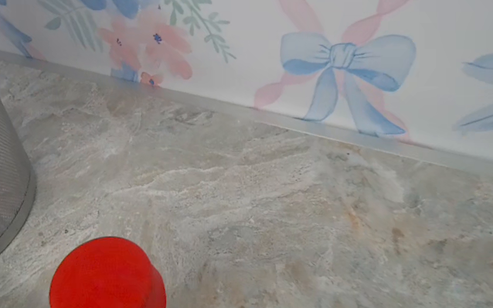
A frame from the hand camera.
In this picture, how far from the camera is the spot at pixel (x=118, y=256)? (in centimetres)
Answer: Approximately 23.8 centimetres.
Do you think the spot at pixel (x=308, y=188) or the spot at pixel (x=262, y=85) is closer to the camera?
Answer: Looks like the spot at pixel (x=308, y=188).
What's the spatial distance between the spot at pixel (x=308, y=188) and the spot at pixel (x=262, y=85)? (in centimetres)
Answer: Around 15.9 centimetres, point to point.
Estimate the distance from the camera to the spot at pixel (x=218, y=253). (in centimetres)
Answer: It's roughly 38.8 centimetres from the lens.
